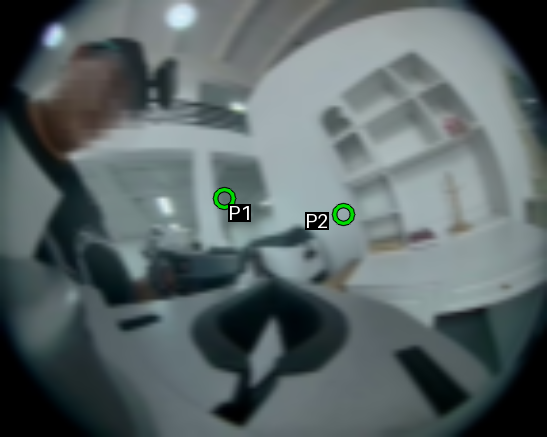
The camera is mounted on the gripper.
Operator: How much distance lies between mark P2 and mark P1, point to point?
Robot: about 351 centimetres
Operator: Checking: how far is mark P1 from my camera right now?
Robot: about 380 centimetres
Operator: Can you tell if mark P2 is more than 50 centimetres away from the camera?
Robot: yes
